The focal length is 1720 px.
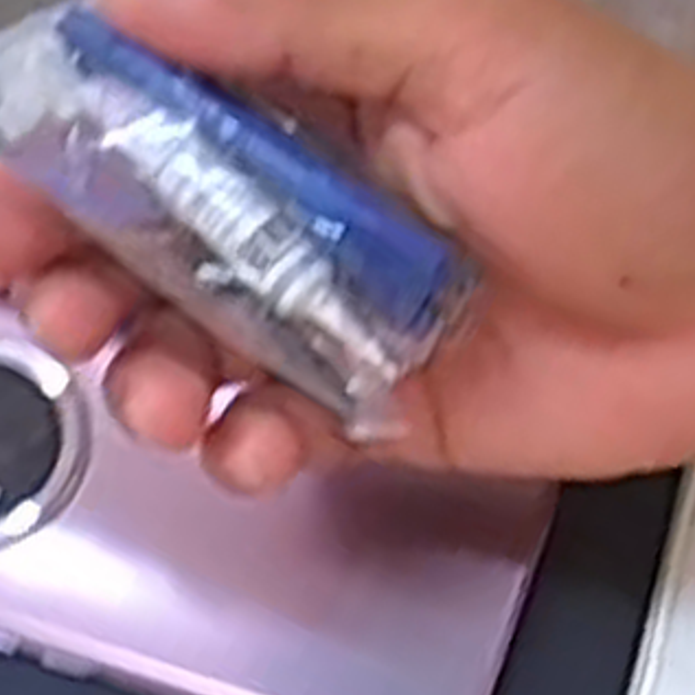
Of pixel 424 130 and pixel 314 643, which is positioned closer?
pixel 424 130

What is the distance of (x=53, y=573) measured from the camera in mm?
377

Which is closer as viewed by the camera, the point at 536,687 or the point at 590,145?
the point at 590,145

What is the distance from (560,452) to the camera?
322 mm

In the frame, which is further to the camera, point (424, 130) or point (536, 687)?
point (536, 687)

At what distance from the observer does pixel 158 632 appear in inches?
14.69

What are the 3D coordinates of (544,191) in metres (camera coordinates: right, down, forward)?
(0.032, -0.025, 0.281)

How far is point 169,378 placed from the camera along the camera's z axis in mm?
306

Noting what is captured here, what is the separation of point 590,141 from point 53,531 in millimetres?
164

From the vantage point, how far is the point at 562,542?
0.38 metres

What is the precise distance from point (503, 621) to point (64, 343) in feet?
0.41

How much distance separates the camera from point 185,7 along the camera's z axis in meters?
0.29

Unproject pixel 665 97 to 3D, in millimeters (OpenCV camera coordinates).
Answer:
(52, -41, 281)

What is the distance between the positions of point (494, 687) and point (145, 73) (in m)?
0.15

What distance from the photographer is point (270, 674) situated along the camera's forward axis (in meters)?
0.37

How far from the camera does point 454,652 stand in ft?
1.20

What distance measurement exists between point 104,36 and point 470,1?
6.3cm

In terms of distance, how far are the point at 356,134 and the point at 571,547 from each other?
11.6 cm

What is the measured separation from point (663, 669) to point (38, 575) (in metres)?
0.14

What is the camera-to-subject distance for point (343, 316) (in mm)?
296

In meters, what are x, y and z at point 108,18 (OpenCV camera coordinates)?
(-0.040, -0.055, 0.297)
